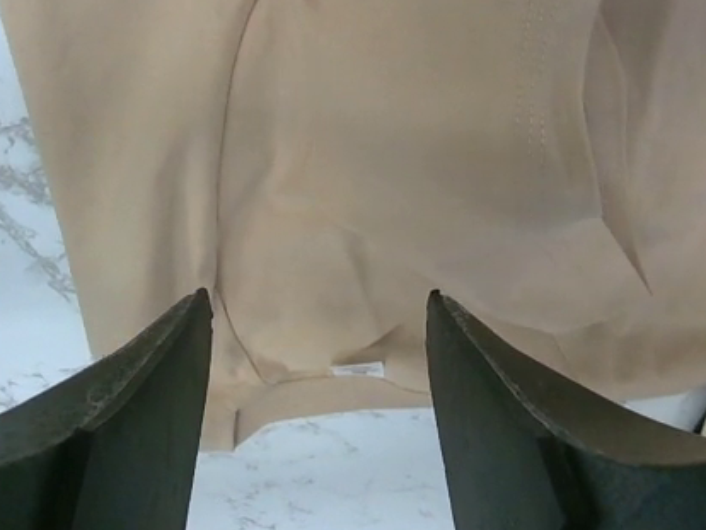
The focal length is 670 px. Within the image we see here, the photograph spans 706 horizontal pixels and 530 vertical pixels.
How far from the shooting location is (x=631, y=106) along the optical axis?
24.3 cm

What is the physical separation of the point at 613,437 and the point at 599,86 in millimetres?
191

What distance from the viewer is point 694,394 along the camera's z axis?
13.54 inches

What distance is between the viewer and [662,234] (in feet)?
0.921

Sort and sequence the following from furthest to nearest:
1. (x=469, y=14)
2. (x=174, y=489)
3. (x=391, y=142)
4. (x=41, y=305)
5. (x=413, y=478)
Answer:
(x=413, y=478) → (x=41, y=305) → (x=391, y=142) → (x=469, y=14) → (x=174, y=489)

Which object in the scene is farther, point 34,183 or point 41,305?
point 41,305

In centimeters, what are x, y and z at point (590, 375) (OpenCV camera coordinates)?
(10.9, 5.0, 31.4)

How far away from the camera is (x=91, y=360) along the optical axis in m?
0.322

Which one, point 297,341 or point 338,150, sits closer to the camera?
point 338,150

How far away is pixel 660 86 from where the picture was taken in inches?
9.36

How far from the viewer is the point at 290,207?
0.865 feet

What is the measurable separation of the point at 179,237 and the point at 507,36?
14.4 cm

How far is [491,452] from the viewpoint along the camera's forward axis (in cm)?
9.3

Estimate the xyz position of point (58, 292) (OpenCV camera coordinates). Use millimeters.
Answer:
(-133, 12, 295)

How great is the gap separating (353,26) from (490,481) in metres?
0.157

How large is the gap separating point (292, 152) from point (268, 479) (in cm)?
21.9

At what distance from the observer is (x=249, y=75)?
8.78 inches

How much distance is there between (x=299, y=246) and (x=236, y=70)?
82 millimetres

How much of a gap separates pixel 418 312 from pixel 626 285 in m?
0.090

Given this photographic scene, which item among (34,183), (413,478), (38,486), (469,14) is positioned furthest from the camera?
(413,478)

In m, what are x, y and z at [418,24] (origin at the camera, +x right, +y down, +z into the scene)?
(0.020, -0.075, 0.204)

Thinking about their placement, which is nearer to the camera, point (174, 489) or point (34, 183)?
point (174, 489)

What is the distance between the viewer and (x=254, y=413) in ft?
1.140
